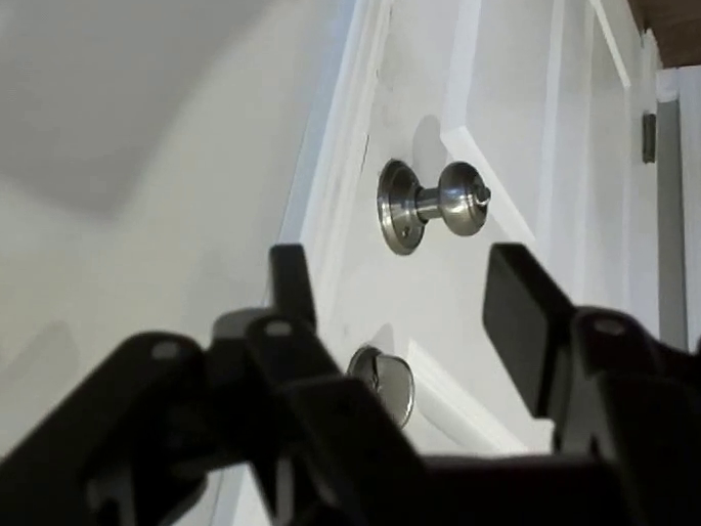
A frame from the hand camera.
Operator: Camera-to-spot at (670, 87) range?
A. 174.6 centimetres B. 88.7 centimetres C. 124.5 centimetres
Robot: A
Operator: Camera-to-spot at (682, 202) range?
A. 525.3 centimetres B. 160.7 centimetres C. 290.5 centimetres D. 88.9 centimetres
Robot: B
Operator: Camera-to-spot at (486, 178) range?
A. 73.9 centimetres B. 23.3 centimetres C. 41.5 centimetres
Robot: A
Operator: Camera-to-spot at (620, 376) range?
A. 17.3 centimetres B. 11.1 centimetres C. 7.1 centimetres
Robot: B
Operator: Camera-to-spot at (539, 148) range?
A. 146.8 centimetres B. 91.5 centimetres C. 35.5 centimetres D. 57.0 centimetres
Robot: B
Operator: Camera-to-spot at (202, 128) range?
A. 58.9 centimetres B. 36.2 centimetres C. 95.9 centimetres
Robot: B
